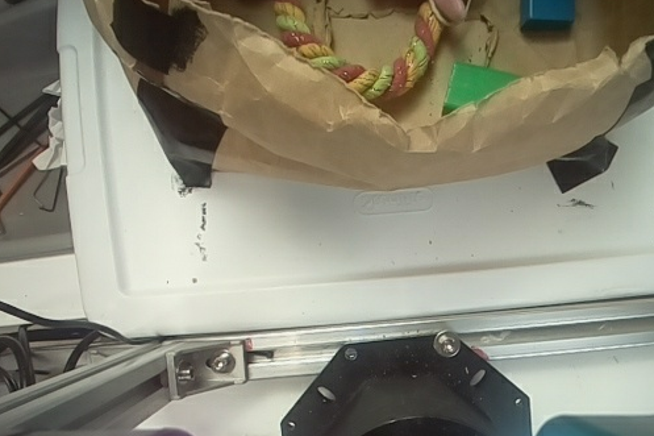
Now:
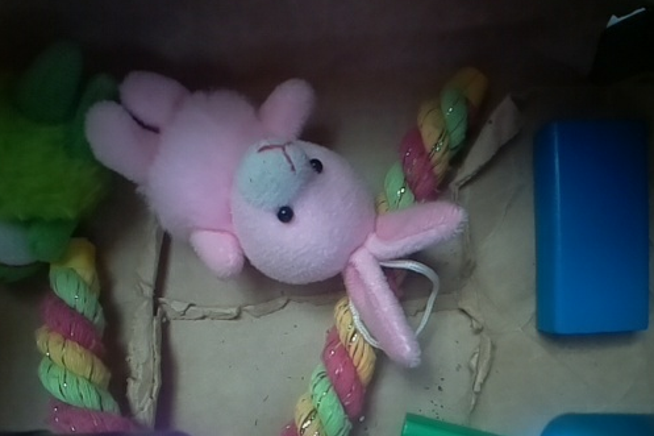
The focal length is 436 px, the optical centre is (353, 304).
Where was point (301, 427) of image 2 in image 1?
[406, 55]
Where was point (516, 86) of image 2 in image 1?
out of view
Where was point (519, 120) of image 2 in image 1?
out of view
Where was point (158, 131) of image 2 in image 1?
out of view
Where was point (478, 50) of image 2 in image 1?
out of view
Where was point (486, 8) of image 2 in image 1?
out of view
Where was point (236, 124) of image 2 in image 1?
out of view
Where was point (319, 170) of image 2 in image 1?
out of view
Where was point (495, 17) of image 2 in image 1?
out of view
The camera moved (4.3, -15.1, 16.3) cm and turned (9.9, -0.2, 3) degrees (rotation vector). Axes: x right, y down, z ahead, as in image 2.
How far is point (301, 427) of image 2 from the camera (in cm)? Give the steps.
Same point in image 1: (406, 55)
Lens distortion: small
Without the rotation = (406, 55) rotated by (-9.9, 0.2, -3) degrees = (393, 144)
Disparity in y = 144 - 427 = -283 px
Pixels from centre = 144 - 304 = -160 px
Depth = (focal length * move down - pixels from centre * move ahead) / disparity = (436 * (-15.1) - (-160) * 16.3) / (-283) = (-6583.6 - (-2608)) / (-283) = -3975.6 / (-283) = 14.0 cm
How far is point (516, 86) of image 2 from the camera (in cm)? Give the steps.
Same point in image 1: out of view, so can't triangulate
Estimated depth: about 14.7 cm
